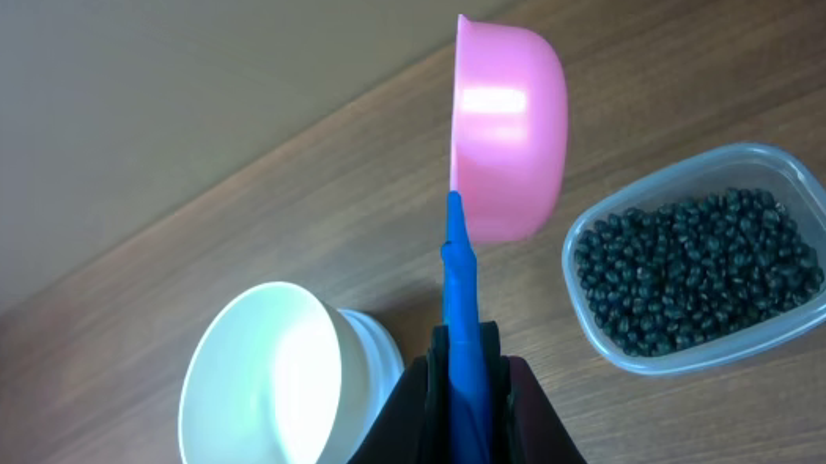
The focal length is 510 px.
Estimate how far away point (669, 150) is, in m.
0.416
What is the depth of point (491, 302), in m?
0.437
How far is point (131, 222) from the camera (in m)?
0.703
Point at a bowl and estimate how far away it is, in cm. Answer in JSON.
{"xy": [748, 165], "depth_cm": 32.4}
